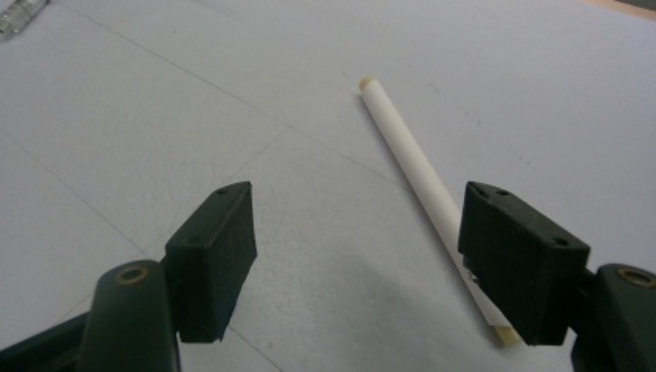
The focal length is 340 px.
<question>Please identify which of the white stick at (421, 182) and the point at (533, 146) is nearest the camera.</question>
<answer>white stick at (421, 182)</answer>
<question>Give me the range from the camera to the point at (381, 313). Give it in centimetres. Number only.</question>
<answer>12.3</answer>
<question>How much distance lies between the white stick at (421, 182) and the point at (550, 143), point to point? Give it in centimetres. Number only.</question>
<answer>9.0</answer>
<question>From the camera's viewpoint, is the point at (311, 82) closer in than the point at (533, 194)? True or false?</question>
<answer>False</answer>
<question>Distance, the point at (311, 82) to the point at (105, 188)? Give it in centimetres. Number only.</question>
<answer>12.4</answer>
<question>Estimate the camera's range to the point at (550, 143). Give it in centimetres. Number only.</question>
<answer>18.6</answer>
